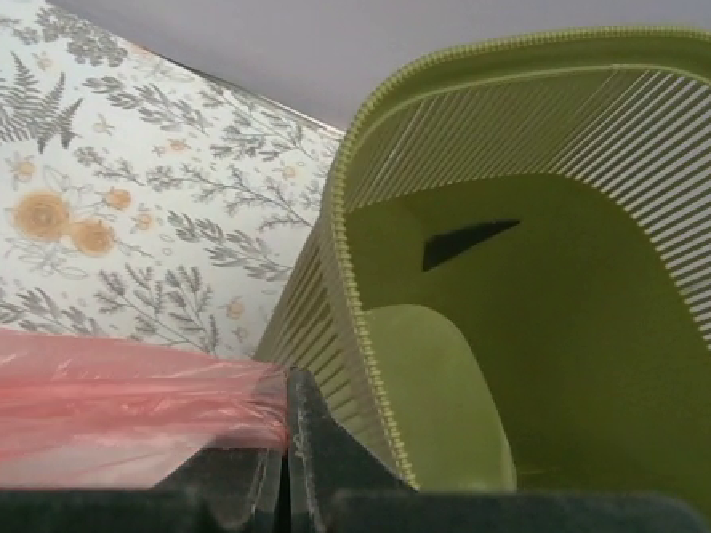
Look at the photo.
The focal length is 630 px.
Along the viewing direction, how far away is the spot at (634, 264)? I'd say 375 millimetres.
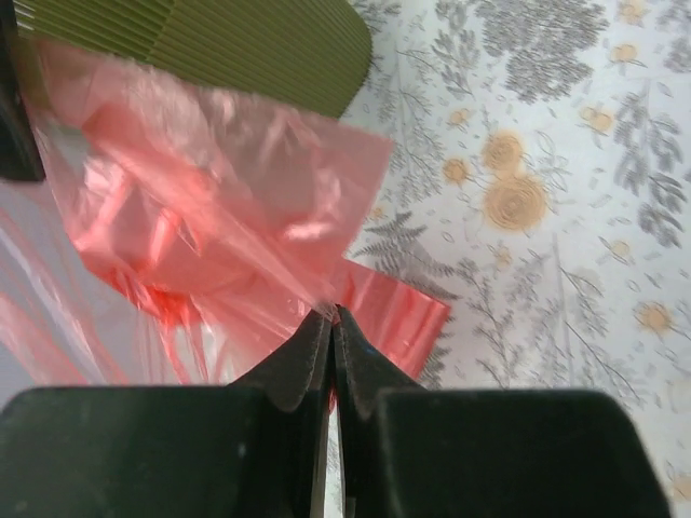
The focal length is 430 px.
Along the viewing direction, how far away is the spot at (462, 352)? I'd say 339 millimetres.
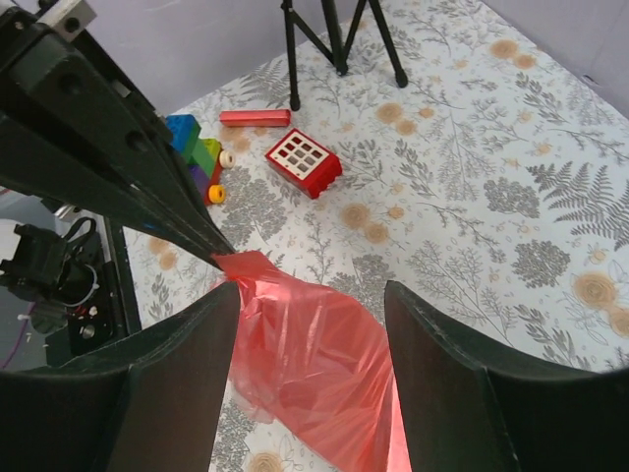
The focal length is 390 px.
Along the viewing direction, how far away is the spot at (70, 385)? I'd say 49 millimetres.
